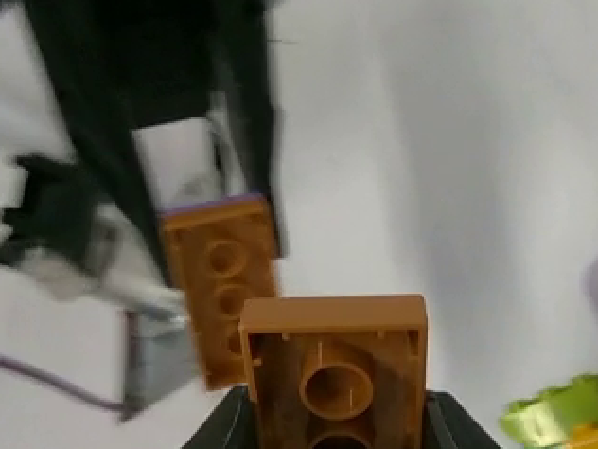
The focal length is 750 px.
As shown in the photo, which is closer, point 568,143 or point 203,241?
point 203,241

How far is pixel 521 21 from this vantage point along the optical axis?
0.477m

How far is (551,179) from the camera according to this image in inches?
16.04

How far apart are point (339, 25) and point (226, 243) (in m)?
0.442

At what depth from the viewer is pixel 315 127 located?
60.3 centimetres

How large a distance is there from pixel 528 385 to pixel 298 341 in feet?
0.871

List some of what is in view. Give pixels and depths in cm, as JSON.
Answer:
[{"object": "separate orange lego", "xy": [339, 434], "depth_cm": 13.4}]

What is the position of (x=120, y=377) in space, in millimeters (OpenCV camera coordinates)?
(-157, 136, 661)

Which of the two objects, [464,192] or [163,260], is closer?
[163,260]

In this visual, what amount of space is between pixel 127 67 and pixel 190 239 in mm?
83

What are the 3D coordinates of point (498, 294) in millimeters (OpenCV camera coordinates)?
(110, 38, 401)

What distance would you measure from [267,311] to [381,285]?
1.139 ft

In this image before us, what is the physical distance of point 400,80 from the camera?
54.6cm

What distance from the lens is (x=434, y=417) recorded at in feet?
0.401

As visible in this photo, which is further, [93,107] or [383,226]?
[383,226]

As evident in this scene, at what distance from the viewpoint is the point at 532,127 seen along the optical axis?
433mm

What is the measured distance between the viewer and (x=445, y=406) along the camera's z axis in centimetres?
12.8

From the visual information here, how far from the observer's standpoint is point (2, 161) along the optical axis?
546 millimetres
